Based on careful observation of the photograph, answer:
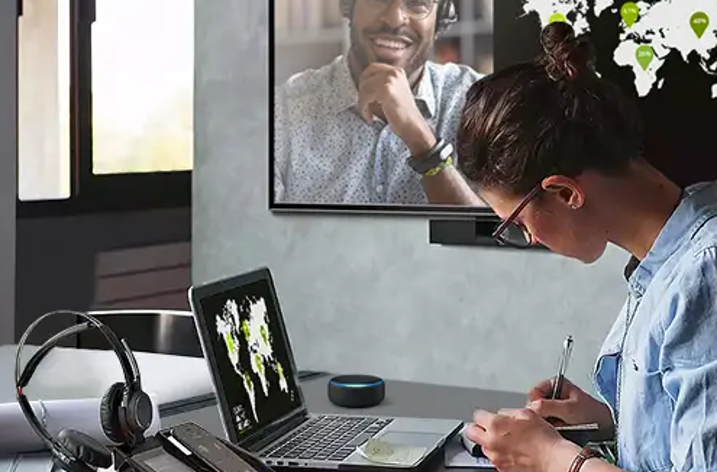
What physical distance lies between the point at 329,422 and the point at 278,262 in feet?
5.73

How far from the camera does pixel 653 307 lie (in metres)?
1.71

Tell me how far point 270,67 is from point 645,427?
2414 mm

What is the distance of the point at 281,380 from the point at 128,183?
11.2 ft

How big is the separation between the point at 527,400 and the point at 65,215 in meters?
3.31

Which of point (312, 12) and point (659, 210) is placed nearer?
point (659, 210)

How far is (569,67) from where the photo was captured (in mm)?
1770

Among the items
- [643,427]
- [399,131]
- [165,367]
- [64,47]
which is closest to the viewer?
[643,427]

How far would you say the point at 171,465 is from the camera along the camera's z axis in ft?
5.43

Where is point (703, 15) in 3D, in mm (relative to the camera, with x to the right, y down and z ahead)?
(831, -533, 3121)

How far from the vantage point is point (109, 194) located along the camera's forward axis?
17.6 feet

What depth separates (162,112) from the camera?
18.5ft

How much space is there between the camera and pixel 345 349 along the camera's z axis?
381 cm

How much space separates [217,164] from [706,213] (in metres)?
2.49

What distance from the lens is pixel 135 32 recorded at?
5.50 meters

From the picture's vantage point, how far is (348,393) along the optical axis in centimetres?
242

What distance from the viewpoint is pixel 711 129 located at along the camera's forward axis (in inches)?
123

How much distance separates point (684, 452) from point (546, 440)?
0.95 feet

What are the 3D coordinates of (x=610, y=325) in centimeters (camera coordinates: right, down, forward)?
(65, 23, 333)

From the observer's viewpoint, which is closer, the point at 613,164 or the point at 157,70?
the point at 613,164

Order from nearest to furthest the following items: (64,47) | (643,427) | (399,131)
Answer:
(643,427), (399,131), (64,47)

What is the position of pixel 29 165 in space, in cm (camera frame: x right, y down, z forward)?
(-130, -28, 523)
